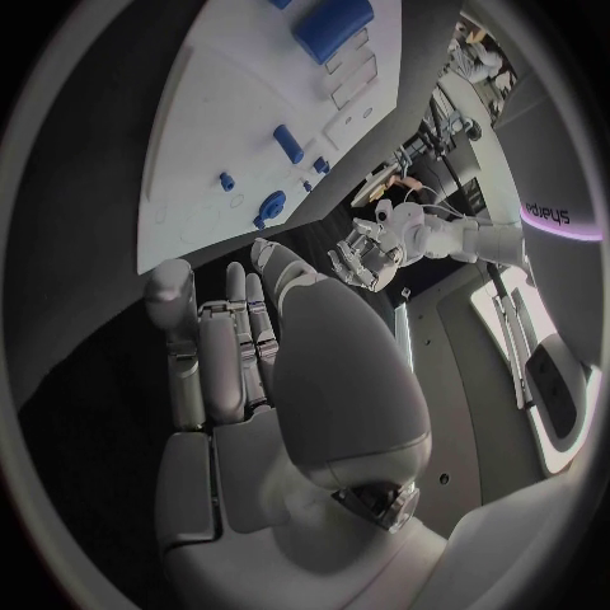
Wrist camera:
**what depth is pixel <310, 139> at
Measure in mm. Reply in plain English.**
The range from the camera to pixel <310, 139> is 213 mm.

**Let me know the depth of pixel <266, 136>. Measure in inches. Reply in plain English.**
Pixel <266, 136> lies at roughly 6.1 in from the camera.

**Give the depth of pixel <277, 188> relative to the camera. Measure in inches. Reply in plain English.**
Looking through the camera, pixel <277, 188> is about 11.2 in away.

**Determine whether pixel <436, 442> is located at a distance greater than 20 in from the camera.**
Yes.

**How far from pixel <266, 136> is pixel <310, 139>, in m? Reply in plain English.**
Measured in 3D, the distance from pixel <310, 139> to pixel <266, 136> is 0.093 m.

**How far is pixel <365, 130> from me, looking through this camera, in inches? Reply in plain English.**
The distance between the lens and pixel <365, 130> is 10.9 in.

